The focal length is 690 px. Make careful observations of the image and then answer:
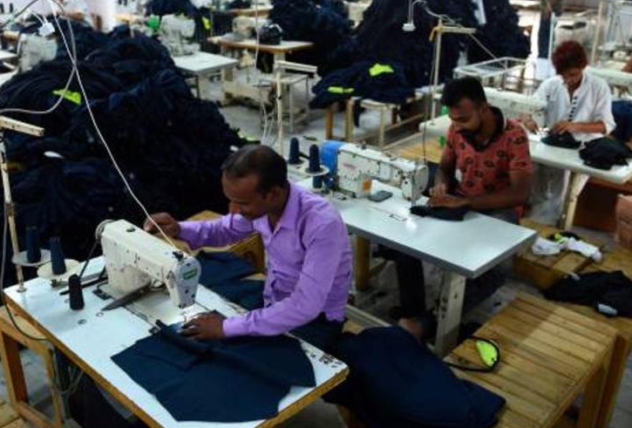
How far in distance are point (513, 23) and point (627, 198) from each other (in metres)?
4.67

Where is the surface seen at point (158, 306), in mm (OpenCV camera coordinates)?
(-512, 299, 2222)

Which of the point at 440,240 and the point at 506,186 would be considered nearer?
the point at 440,240

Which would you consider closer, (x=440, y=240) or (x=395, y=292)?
(x=440, y=240)

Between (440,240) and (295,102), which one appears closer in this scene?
(440,240)

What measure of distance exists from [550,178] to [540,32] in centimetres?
598

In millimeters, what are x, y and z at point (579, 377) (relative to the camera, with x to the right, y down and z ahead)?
(926, 577, 2465)

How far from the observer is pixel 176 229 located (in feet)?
7.96

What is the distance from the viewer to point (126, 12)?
35.8 ft

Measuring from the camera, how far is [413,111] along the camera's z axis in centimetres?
712

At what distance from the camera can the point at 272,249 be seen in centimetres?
234

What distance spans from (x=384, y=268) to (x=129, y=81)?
2.05 m

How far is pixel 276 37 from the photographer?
764 centimetres

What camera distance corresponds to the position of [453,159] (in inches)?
141

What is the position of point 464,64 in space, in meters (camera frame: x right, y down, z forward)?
(1.65, -1.67, 7.68)

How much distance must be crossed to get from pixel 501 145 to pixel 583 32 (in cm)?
628

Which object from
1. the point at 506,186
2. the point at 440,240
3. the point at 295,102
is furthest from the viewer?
the point at 295,102

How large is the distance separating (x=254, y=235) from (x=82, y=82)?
1609mm

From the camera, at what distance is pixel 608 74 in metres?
5.24

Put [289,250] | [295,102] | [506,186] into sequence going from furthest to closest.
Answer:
[295,102], [506,186], [289,250]

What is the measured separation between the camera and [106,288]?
2.32 meters

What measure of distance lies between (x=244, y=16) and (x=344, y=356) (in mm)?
7315

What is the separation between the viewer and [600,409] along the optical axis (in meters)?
2.79
